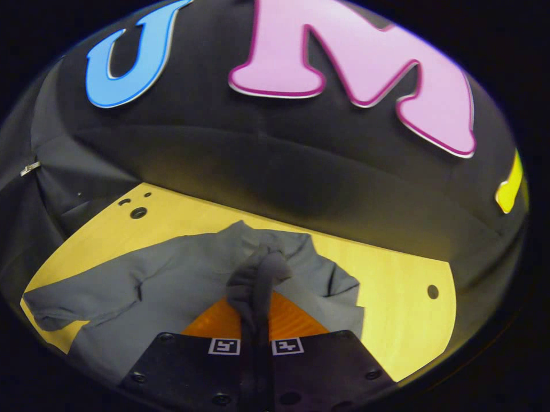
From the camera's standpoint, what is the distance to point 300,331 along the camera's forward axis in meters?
0.078

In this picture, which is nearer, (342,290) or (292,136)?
(292,136)

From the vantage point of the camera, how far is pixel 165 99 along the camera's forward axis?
0.212m

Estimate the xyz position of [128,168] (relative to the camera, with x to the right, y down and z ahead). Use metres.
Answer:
(-0.442, -0.138, 0.421)

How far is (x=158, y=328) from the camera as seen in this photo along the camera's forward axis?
176 millimetres

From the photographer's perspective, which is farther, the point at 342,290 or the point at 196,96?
the point at 342,290

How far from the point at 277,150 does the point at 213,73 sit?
16.2cm

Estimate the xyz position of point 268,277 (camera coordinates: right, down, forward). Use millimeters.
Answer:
(-3, 63, 133)

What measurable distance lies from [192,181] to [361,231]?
0.413 metres

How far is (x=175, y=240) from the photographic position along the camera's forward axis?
32.0 cm

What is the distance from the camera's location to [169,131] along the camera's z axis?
273mm

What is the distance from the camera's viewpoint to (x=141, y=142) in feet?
1.023

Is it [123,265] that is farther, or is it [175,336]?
[123,265]

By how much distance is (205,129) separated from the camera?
257mm

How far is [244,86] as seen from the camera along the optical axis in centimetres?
18.2

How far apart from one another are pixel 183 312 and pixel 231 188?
0.959 ft

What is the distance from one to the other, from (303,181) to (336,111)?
0.482ft
